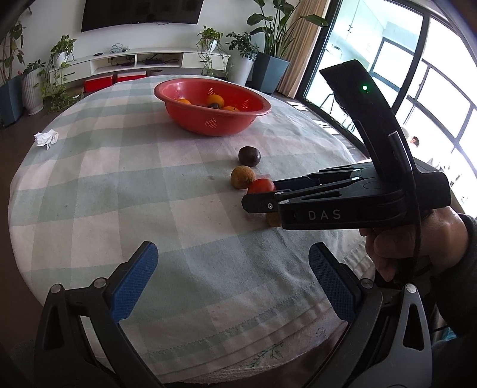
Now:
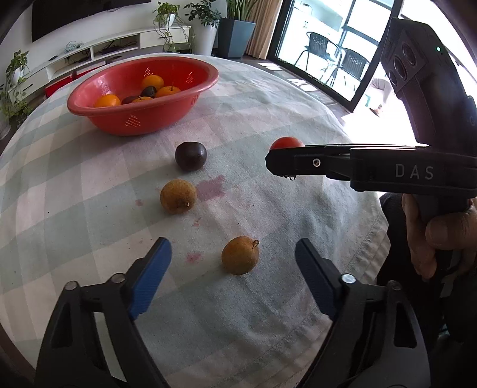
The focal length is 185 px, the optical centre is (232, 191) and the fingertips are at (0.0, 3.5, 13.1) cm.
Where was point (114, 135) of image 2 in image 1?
[189, 130]
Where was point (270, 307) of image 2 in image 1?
[300, 258]
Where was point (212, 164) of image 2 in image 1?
[262, 166]
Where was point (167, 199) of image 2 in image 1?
[238, 175]
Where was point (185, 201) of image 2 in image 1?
[250, 179]
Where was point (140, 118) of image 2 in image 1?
[217, 122]
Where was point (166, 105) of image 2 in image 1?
[235, 118]
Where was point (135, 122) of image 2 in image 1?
[213, 124]
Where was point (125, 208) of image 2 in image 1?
[199, 179]
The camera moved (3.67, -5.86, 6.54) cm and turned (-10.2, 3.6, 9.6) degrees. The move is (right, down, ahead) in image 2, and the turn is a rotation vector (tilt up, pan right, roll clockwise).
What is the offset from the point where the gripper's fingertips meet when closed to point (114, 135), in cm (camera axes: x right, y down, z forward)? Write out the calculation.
In image 1: (189, 130)
Lens distortion: too large to triangulate
Estimated depth: about 17.3 cm
Right of the camera: about -13.5 cm
Down from the camera: about -6.4 cm
From the fingertips = (right, down, depth) - fingertips = (-13.5, -6.4, 17.3) - (0.0, 3.5, 13.1) = (-13.5, -9.9, 4.2) cm
Between the fingers? no
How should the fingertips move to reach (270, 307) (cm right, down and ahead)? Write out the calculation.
In image 1: (300, 258)
Lens distortion: too large to triangulate
Estimated depth: about 11.2 cm
Right of the camera: about 2.7 cm
Down from the camera: about 8.4 cm
From the fingertips = (right, down, depth) - fingertips = (2.7, 8.4, 11.2) - (0.0, 3.5, 13.1) = (2.7, 4.9, -1.9) cm
Between the fingers? no
